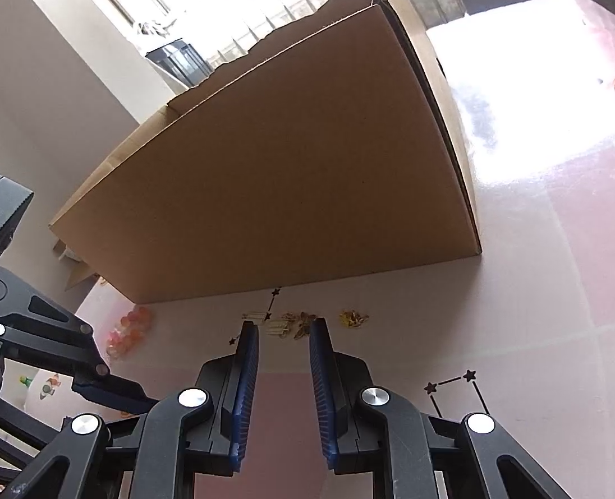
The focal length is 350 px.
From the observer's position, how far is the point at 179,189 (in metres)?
0.154

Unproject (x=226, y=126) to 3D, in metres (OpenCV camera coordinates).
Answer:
(-0.029, -0.046, 0.120)

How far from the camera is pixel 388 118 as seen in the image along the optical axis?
0.340 feet

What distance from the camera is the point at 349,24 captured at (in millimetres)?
82

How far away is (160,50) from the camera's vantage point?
1342 mm

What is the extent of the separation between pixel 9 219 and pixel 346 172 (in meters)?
0.127

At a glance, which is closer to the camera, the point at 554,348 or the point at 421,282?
the point at 554,348

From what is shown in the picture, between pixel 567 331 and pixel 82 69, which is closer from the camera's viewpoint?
pixel 567 331

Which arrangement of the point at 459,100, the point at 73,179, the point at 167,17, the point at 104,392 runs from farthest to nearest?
the point at 167,17
the point at 73,179
the point at 459,100
the point at 104,392

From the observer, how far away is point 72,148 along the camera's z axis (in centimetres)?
110.4

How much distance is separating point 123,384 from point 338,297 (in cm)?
12.0

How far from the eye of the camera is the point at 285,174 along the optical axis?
0.133 metres

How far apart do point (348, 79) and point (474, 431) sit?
0.337 ft

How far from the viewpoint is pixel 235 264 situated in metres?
0.194

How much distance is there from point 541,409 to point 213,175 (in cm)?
15.5

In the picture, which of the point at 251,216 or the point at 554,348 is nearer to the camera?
the point at 554,348

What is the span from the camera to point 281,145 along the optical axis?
12.2cm

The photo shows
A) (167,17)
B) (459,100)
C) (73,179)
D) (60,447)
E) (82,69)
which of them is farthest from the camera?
(167,17)

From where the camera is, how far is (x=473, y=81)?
0.812 ft

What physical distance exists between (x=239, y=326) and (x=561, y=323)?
0.167 meters

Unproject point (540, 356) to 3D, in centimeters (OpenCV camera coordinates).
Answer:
(8.4, 3.8, 9.8)

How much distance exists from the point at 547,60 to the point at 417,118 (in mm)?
237

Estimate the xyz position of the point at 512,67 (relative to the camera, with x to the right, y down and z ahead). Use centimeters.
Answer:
(18.1, -15.7, 23.2)
